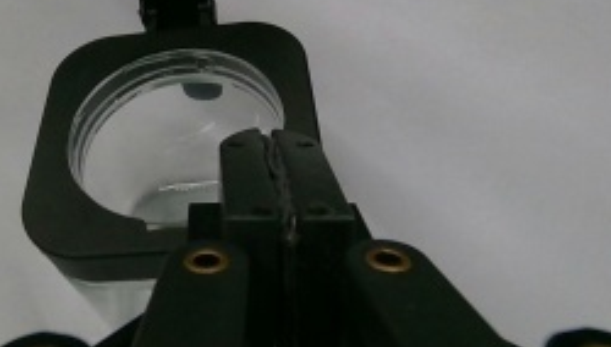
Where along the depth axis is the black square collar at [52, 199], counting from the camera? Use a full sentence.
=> The black square collar at [52, 199] sits 0.118 m from the camera.
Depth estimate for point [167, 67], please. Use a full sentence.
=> From the viewpoint of this photo, point [167, 67] is 0.150 m away.
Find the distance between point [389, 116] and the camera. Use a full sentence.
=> Point [389, 116] appears at a camera distance of 0.240 m.
